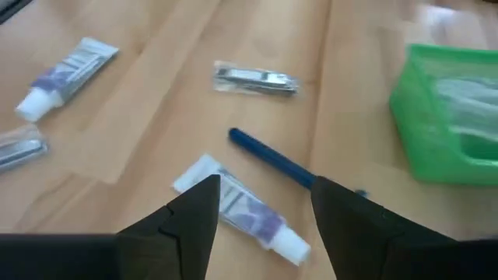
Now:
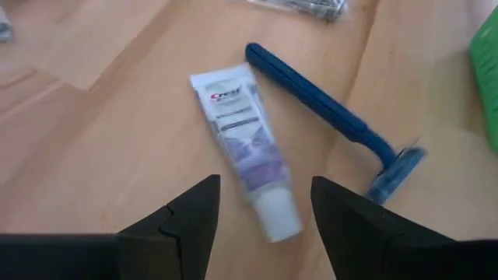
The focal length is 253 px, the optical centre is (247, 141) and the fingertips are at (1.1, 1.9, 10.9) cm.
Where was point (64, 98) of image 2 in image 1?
[99, 193]
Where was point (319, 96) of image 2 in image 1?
[288, 165]
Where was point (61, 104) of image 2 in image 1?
[98, 199]
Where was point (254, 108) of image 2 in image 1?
[235, 186]
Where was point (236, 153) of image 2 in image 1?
[245, 223]
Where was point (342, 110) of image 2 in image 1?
[306, 173]
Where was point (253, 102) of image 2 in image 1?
[231, 182]
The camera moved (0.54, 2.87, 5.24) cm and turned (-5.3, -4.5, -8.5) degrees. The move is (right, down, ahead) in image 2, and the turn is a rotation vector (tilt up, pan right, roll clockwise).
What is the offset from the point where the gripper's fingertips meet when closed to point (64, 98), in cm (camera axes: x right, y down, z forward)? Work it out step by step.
Same point in image 1: (99, 193)
Lens distortion: small
Corrected for the turn = (99, 193) rotated by (5.3, 4.5, 8.5) degrees = (122, 148)
Shift in x = 122 - 64 = 58 px
Pixels from centre = 122 - 247 = -125 px
Depth = (focal length * move right - pixels from centre * move ahead) / shift = (253 * 0.54 - (-125) * 5.24) / 58 = (136.62 - (-655)) / 58 = 791.62 / 58 = 13.6 cm
Right of the camera = (x - centre x) * depth / focal length = (64 - 247) * 13.6 / 253 = -9.8 cm
Down from the camera = (y - centre y) * depth / focal length = (98 - 141) * 13.6 / 253 = -2.3 cm
Offset = (right, down, depth) - fingertips = (-9.8, -2.3, 13.6) - (1.1, 1.9, 10.9) = (-10.9, -4.2, 2.7) cm
Between the fingers? no
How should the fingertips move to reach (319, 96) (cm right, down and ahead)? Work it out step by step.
Same point in image 1: (288, 165)
Lens distortion: small
Corrected for the turn = (288, 165) rotated by (5.3, 4.5, 8.5) degrees = (306, 149)
Shift in y = 149 - 96 = 53 px
Pixels from centre = 149 - 141 = 8 px
Depth = (focal length * move down - pixels from centre * move ahead) / shift = (253 * 2.87 - 8 * 5.24) / 53 = (726.11 - 41.92) / 53 = 684.19 / 53 = 12.9 cm
Right of the camera = (x - centre x) * depth / focal length = (319 - 247) * 12.9 / 253 = 3.7 cm
Down from the camera = (y - centre y) * depth / focal length = (96 - 141) * 12.9 / 253 = -2.3 cm
Offset = (right, down, depth) - fingertips = (3.7, -2.3, 12.9) - (1.1, 1.9, 10.9) = (2.6, -4.2, 2.0) cm
Between the fingers? no
